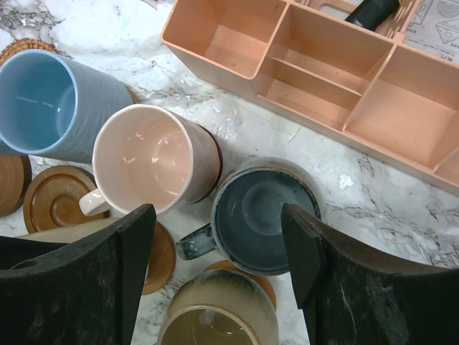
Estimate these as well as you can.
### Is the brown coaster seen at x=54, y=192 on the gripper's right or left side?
Left, I think.

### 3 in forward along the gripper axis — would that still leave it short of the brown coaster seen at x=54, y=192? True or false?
true

